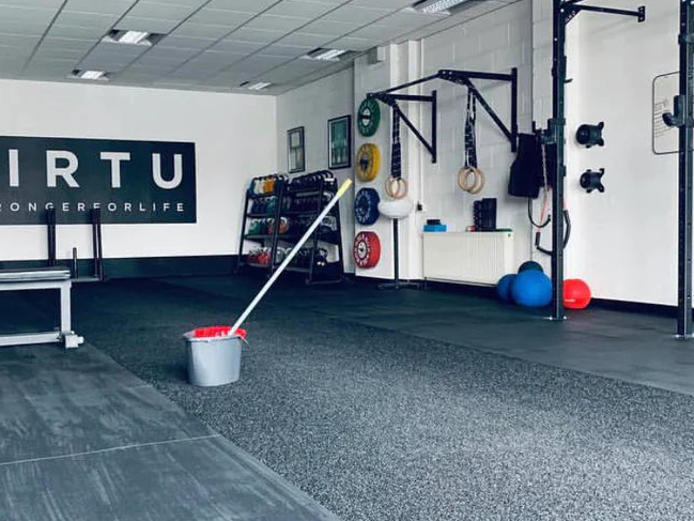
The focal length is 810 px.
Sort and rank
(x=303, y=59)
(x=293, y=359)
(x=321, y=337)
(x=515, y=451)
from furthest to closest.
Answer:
(x=303, y=59) > (x=321, y=337) > (x=293, y=359) > (x=515, y=451)

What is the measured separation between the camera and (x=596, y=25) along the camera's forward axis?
7243 mm

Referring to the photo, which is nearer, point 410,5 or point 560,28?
point 560,28

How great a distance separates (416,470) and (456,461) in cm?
17

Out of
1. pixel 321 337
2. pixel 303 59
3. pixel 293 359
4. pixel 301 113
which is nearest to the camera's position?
pixel 293 359

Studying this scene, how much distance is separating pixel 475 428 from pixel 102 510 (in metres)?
1.48

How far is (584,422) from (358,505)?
1308mm

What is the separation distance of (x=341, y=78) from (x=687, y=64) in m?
6.18

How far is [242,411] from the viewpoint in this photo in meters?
3.38

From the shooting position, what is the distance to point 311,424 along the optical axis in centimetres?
317

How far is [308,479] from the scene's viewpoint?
2488mm

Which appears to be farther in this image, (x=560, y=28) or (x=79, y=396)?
(x=560, y=28)

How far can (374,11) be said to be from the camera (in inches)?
321

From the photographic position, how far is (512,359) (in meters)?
4.61

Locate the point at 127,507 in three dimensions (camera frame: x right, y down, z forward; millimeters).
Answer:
(-620, 699, 2251)

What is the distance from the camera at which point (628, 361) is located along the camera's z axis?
15.1 ft

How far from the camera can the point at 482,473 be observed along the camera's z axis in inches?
101

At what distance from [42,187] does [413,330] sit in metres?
7.43

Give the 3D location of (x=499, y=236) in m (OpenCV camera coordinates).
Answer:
(1.51, -0.23, 8.17)

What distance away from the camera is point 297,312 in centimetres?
706

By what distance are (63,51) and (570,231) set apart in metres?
6.17

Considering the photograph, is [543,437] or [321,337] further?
[321,337]

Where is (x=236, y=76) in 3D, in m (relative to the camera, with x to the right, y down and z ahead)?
(-1.53, -2.55, 11.20)
